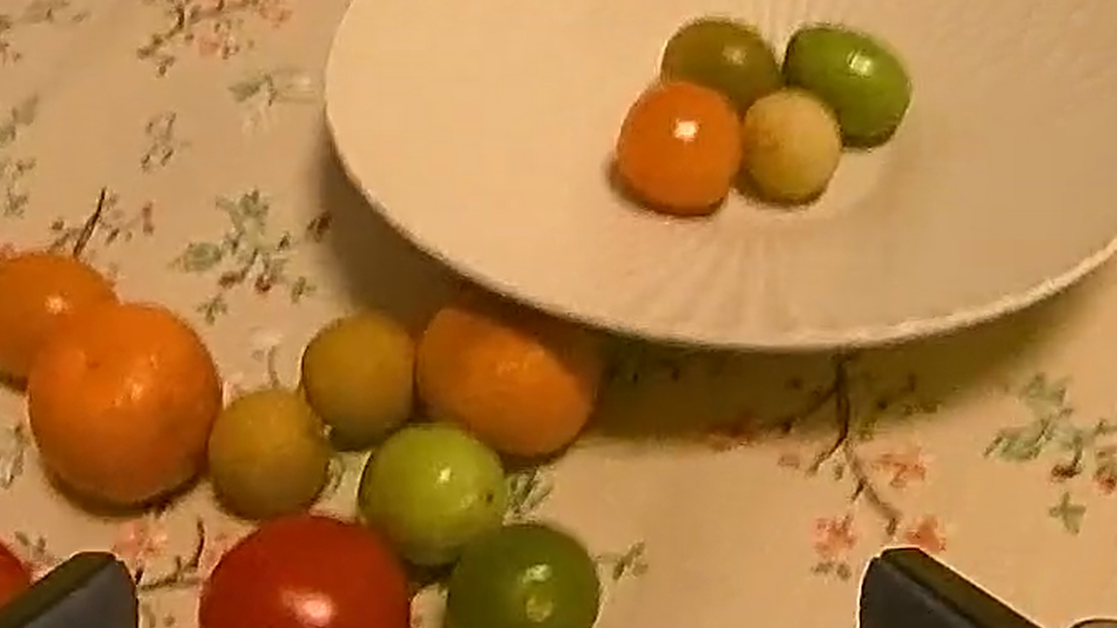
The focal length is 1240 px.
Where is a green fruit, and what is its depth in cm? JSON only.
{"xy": [521, 600], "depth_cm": 16.6}
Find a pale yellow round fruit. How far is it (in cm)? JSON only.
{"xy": [273, 457], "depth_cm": 19.6}
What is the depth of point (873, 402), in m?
0.204
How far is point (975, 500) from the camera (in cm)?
18.7
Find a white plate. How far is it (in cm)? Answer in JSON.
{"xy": [485, 75], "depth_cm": 25.7}
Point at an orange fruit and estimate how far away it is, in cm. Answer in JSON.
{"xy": [125, 391], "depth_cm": 19.3}
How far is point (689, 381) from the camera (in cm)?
21.2
